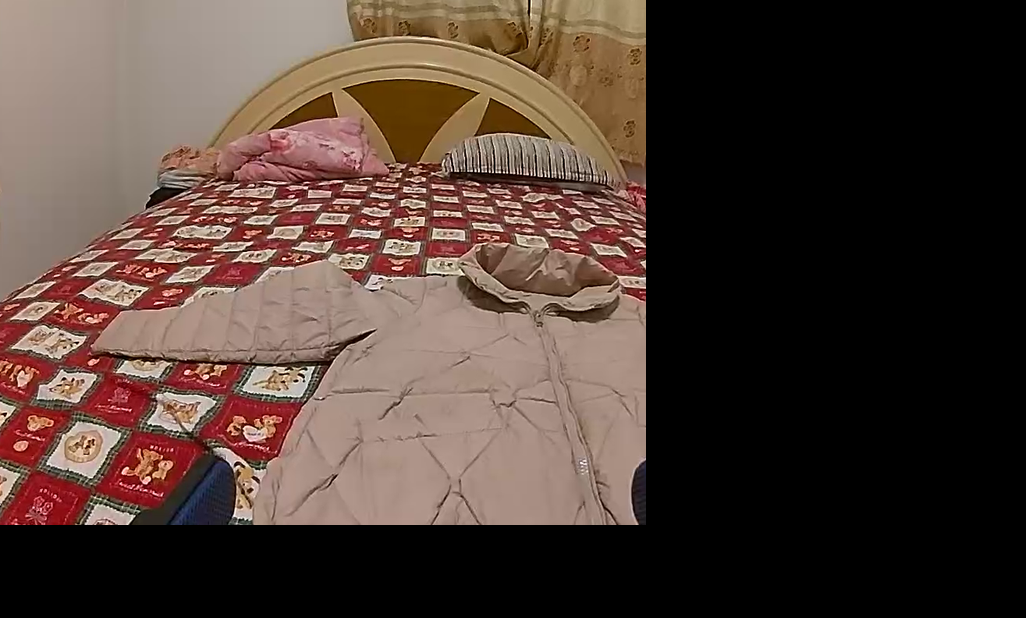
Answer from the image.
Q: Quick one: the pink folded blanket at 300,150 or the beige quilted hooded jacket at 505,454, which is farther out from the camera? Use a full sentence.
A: Looking at the beige quilted hooded jacket at 505,454 and the pink folded blanket at 300,150, the one further back is the pink folded blanket.
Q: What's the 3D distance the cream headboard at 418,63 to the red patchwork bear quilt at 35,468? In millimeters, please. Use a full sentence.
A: Taking depth into account, the cream headboard at 418,63 and the red patchwork bear quilt at 35,468 are 1837 millimetres apart.
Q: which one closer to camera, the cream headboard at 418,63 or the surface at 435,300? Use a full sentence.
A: Between the cream headboard at 418,63 and the surface at 435,300, the one that comes first in depth is the surface at 435,300.
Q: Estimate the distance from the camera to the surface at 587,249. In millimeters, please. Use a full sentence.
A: Seen from the camera, the surface at 587,249 lies at a depth of 906 millimetres.
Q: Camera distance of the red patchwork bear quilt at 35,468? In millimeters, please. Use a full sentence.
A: The distance between the camera and the red patchwork bear quilt at 35,468 comes out to 388 millimetres.
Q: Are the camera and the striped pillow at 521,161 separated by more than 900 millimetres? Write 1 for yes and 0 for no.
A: 1
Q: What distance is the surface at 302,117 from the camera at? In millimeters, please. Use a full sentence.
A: Seen from the camera, the surface at 302,117 lies at a depth of 1984 millimetres.
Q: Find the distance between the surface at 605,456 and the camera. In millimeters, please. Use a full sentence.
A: The depth at the surface at 605,456 is 298 millimetres.
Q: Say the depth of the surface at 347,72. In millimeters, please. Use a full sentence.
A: Judging by eye, the surface at 347,72 is 1874 millimetres from the camera.
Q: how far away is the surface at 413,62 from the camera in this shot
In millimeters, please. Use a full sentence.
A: From where the picture was taken, the surface at 413,62 is about 1793 millimetres away.
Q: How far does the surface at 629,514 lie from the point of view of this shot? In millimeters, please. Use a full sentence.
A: The surface at 629,514 has a depth from the camera of 244 millimetres.
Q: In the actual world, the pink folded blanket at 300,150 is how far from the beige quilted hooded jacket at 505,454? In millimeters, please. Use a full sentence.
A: The pink folded blanket at 300,150 and the beige quilted hooded jacket at 505,454 sit about 1374 millimetres from each other.
